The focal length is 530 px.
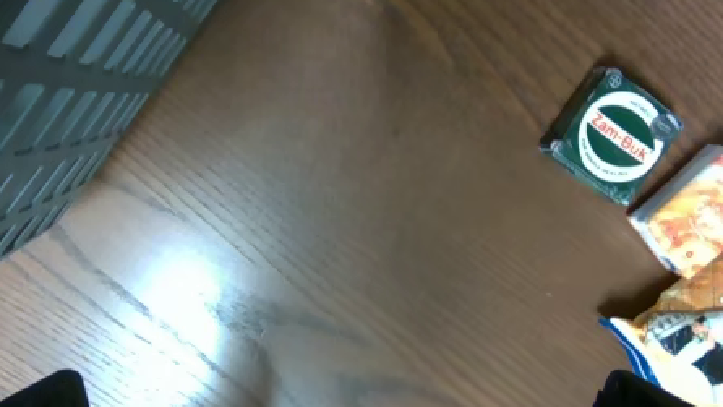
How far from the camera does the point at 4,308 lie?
33.8cm

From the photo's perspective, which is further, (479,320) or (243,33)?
(479,320)

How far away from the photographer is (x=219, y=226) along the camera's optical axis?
344 mm

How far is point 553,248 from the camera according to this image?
1.202ft

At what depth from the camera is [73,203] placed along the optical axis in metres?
0.333

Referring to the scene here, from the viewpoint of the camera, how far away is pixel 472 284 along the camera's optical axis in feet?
1.195

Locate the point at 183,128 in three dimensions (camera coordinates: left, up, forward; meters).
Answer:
(0.114, 0.048, 0.335)

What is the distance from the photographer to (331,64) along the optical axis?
339 mm

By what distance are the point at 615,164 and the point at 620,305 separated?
10.6 centimetres

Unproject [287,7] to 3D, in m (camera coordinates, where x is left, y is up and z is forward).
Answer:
(0.047, 0.123, 0.332)

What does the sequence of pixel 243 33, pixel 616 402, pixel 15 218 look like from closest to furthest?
pixel 616 402
pixel 15 218
pixel 243 33

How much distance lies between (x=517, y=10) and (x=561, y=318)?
211mm

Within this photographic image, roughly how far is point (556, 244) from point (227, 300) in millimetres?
228

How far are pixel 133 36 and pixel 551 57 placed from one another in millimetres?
262

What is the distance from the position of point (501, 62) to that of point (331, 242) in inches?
6.37

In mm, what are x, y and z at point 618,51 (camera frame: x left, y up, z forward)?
(-168, 100, 354)

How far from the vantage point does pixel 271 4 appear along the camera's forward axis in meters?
0.331

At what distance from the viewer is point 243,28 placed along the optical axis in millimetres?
331

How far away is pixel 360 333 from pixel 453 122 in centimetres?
15.5

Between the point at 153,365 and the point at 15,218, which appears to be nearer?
the point at 15,218

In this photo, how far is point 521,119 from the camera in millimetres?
354

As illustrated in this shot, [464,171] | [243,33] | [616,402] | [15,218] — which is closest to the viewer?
[616,402]
